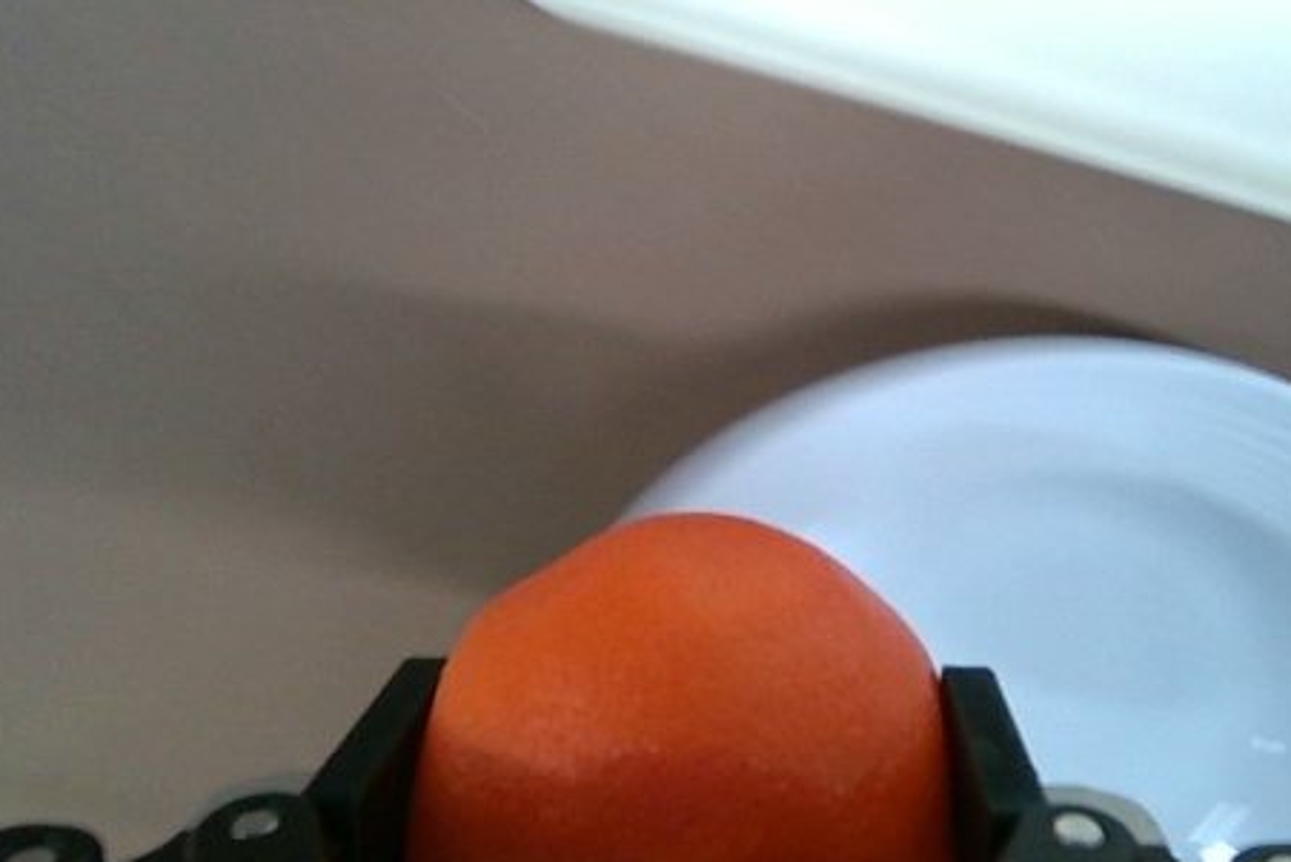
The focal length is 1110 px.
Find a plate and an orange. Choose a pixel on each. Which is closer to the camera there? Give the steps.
Plate: at (1246, 620), depth ≈ 26.4 cm
Orange: at (685, 768), depth ≈ 12.2 cm
Compare the depths: 12.2 < 26.4
Answer: orange
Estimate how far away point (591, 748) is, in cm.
12.3
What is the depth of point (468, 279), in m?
0.243
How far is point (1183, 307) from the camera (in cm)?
24.2
